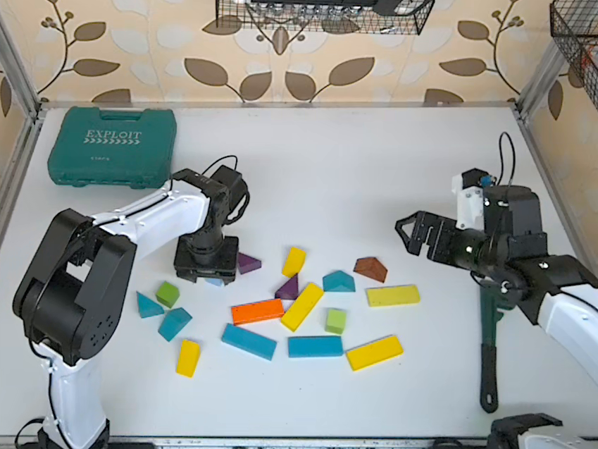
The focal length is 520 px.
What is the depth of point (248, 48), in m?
1.145
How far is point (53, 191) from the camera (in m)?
1.079
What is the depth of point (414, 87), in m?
1.226
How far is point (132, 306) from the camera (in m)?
0.907
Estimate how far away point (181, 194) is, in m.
0.664
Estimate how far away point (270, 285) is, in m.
0.934
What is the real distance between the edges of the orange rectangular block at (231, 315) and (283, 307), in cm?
9.2
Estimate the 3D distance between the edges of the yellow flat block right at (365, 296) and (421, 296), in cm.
10.1
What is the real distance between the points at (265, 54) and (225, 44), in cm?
9.1
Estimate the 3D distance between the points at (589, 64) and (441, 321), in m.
0.471
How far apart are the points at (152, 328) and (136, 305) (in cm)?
4.9
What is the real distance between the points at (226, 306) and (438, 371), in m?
0.365
